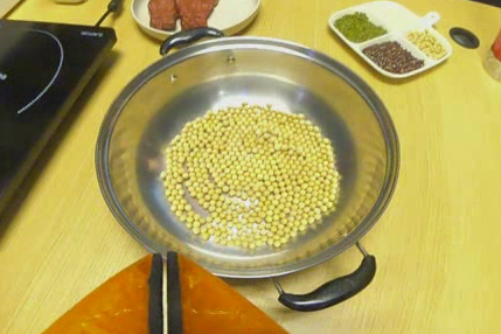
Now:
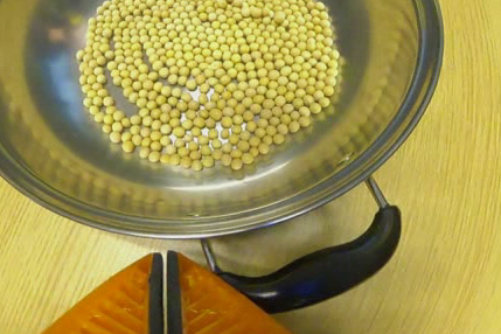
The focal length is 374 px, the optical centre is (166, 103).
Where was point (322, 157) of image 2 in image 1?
[328, 237]
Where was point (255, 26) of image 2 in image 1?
[283, 156]
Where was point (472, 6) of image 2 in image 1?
[431, 125]
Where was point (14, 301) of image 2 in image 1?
out of view
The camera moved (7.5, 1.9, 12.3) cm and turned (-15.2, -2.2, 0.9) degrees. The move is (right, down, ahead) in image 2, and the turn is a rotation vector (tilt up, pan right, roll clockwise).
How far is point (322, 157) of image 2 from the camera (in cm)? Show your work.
Same point in image 1: (328, 237)
Lens distortion: too large to triangulate
Depth ~ 17.7 cm
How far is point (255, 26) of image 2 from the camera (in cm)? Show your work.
Same point in image 1: (283, 156)
Lens distortion: too large to triangulate
Depth ~ 23.3 cm
